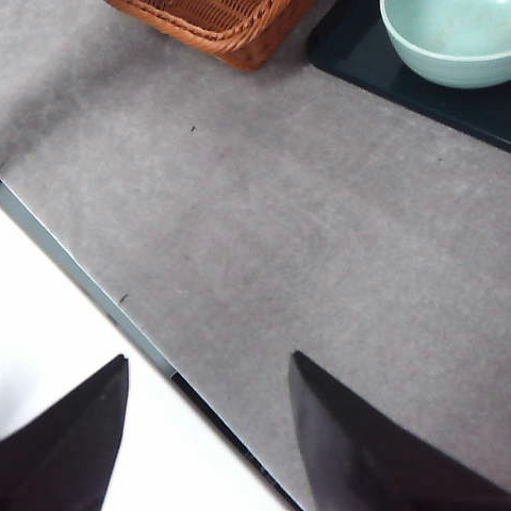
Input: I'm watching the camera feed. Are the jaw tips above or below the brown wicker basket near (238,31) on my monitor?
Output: The jaw tips appear below the brown wicker basket near (238,31) in the frame.
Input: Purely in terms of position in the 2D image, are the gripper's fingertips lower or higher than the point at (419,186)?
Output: In the 2D image, the gripper's fingertips appear lower than the point at (419,186).
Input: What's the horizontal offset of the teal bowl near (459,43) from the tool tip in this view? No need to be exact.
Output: It comes to 18 centimetres right.
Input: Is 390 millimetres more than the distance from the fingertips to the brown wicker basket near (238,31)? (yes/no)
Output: yes
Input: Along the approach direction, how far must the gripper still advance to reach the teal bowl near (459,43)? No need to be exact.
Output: Around 27 centimetres to go.
